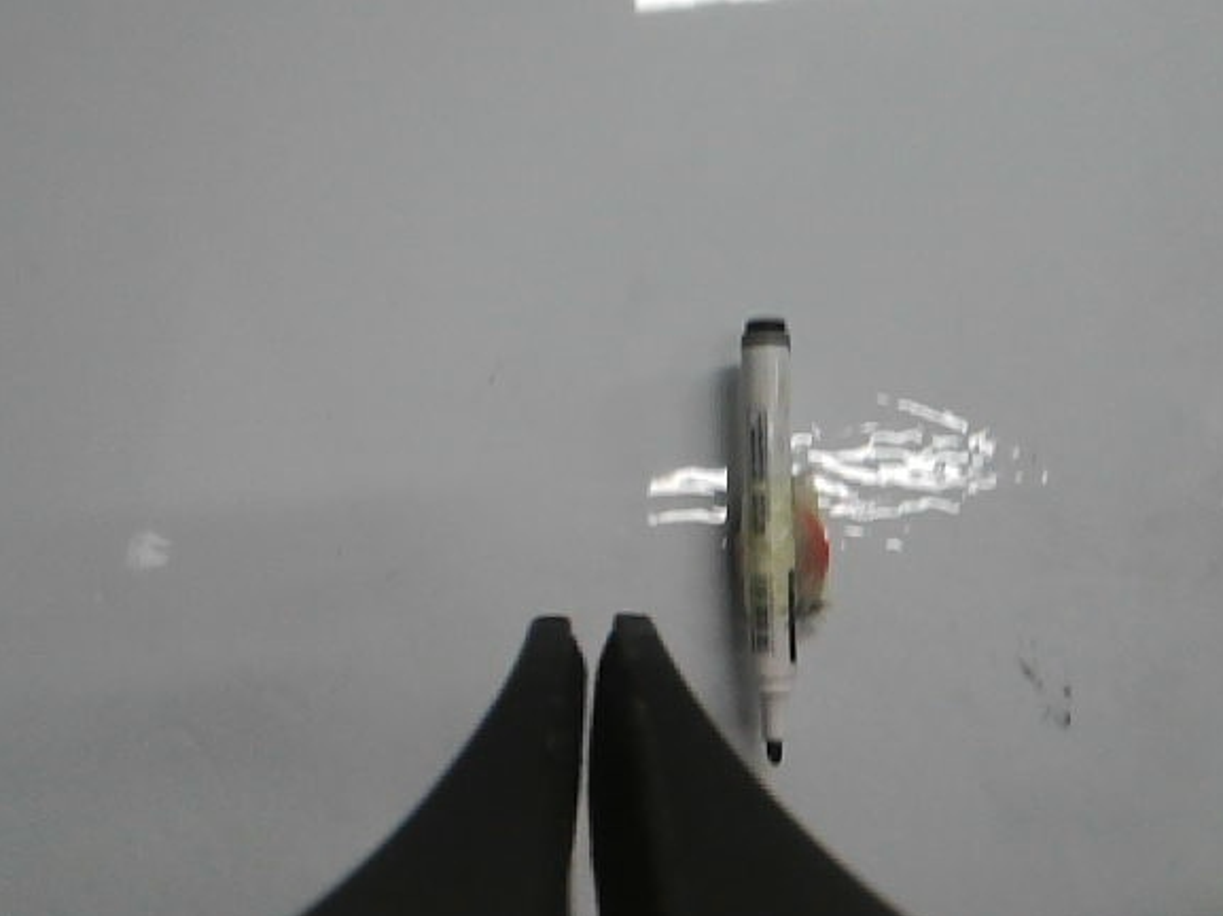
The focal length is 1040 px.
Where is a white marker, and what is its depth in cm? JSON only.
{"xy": [766, 346], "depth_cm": 31.7}
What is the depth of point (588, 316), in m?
0.345
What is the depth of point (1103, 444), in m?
0.340
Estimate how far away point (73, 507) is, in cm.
33.7
